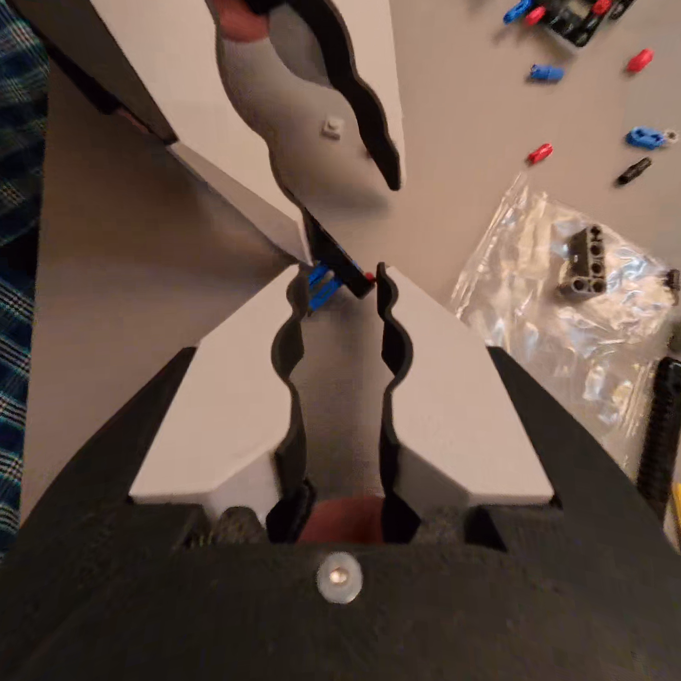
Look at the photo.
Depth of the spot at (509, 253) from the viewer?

Somewhere near 16.9 centimeters.

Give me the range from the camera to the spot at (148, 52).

That's 9.1 centimeters.

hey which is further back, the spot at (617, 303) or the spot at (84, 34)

My answer is the spot at (617, 303).

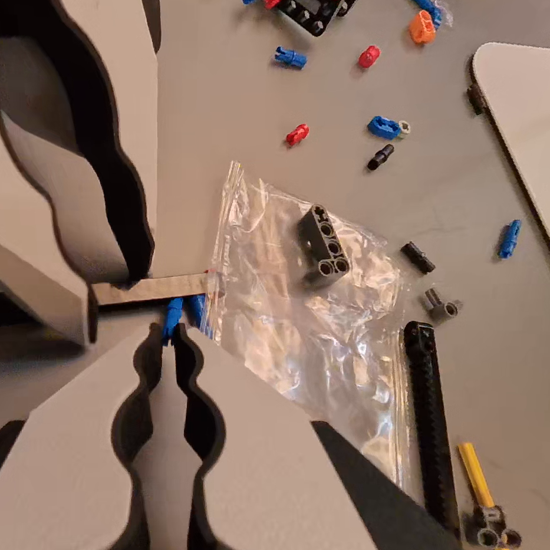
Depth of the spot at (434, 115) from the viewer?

Somewhere near 29.4 centimeters.

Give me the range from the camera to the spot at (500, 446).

That's 21.1 centimeters.

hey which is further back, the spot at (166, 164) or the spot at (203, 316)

My answer is the spot at (166, 164).

